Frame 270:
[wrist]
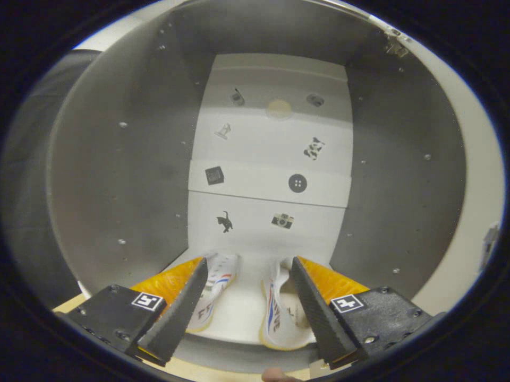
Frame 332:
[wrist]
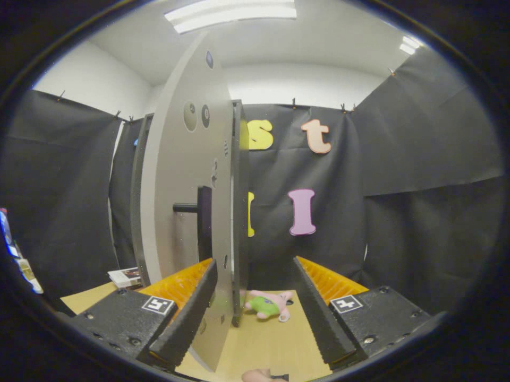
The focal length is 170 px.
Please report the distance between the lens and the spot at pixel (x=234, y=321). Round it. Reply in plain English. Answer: It's about 47 cm away.
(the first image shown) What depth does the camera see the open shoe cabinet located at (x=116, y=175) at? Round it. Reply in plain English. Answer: The depth is 16 cm.
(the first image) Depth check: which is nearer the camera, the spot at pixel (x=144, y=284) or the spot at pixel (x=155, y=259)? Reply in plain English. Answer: The spot at pixel (x=144, y=284) is the nearer one.
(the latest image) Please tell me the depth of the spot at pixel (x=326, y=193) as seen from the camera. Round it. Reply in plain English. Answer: Approximately 97 cm.
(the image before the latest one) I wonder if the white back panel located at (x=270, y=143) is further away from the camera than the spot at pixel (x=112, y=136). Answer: yes
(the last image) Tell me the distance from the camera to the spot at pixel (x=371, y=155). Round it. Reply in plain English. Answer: Close to 84 cm.
